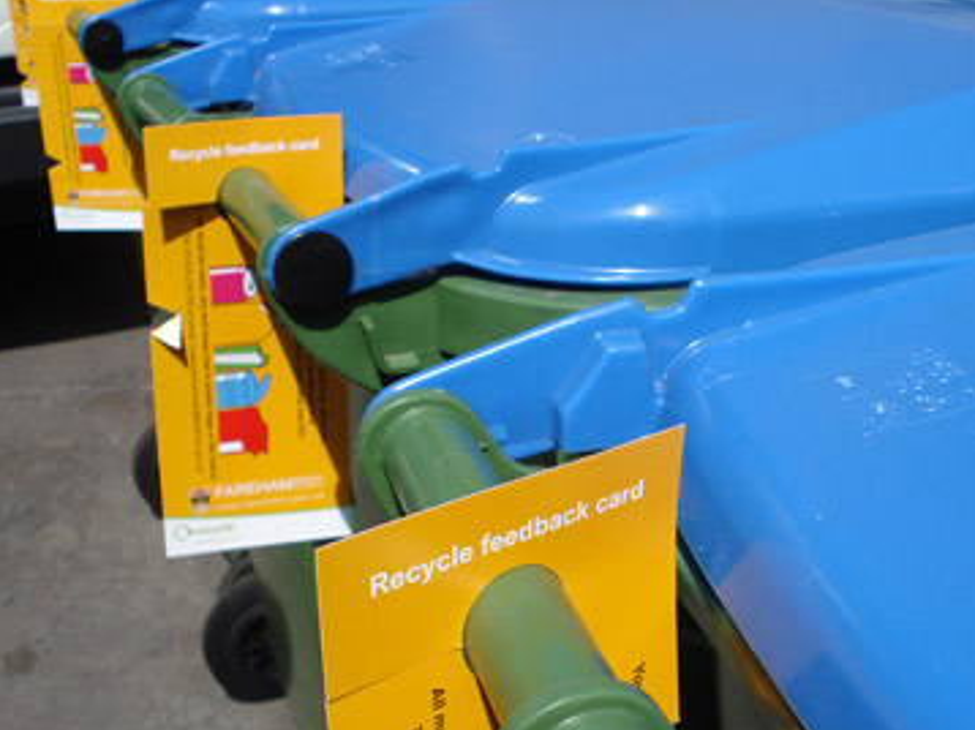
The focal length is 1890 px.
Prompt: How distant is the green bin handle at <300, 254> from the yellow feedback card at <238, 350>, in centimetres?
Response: around 15.3 cm

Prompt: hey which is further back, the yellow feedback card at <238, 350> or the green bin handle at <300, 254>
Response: the yellow feedback card

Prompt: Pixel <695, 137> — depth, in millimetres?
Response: around 878 mm

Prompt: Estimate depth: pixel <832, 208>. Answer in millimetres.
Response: around 847 mm

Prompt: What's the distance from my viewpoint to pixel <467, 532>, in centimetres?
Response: around 65.8 cm

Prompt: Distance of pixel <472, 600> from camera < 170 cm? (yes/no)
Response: yes

